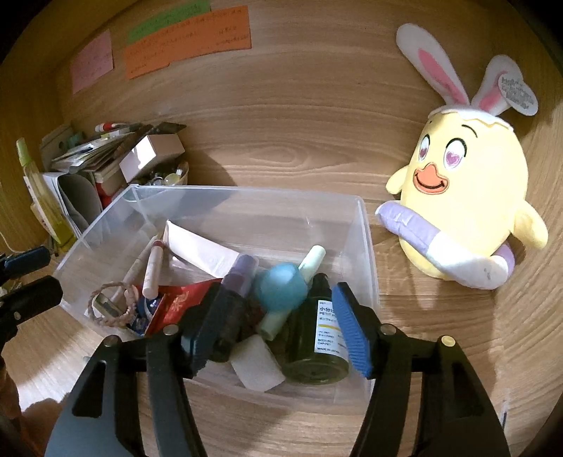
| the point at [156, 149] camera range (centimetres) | 23 |
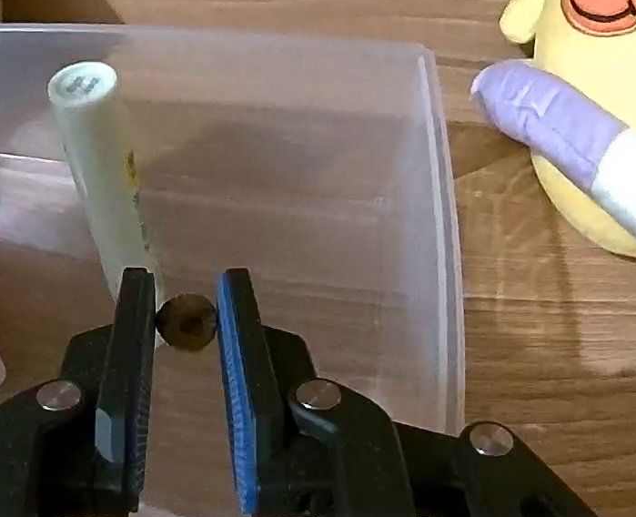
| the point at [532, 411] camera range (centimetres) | 18 |
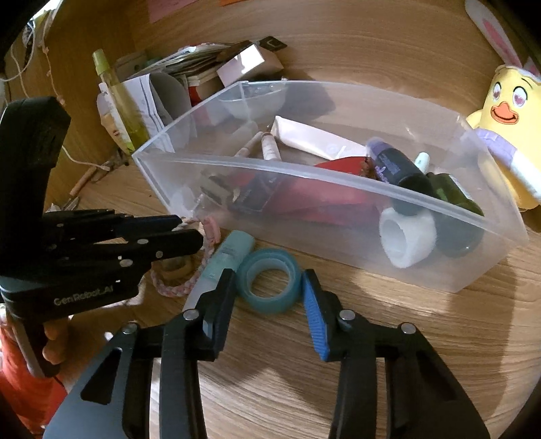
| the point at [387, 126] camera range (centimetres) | 17 |
